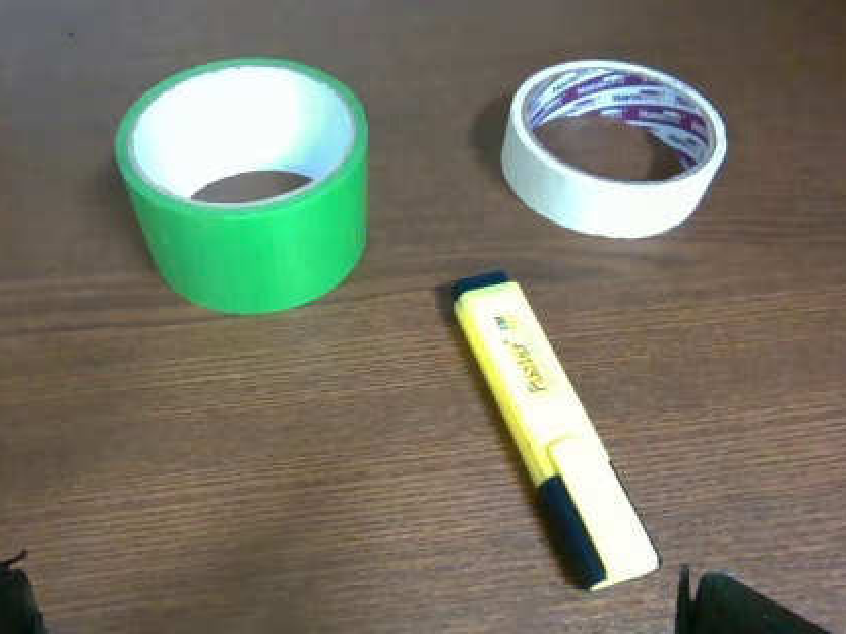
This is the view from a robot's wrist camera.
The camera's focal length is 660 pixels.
1. Suppose a hand presses on the camera-view left side of the white tape roll near [625, 210] and shoves it sideways; will the white tape roll near [625, 210] go away from the gripper or toward the gripper?
away from the gripper
2. Would light from a torch held at the green tape roll near [240, 114] have to travel left or right across the picture to reach the white tape roll near [625, 210]?
right
3. After the wrist spins the camera 360 degrees about its viewing axis, where does the green tape roll near [240, 114] appear, left or right?
left
4. Measuring in pixels up from the bottom edge of the photo, is the white tape roll near [625, 210] at a lesser height than the green tape roll near [240, 114]?
yes
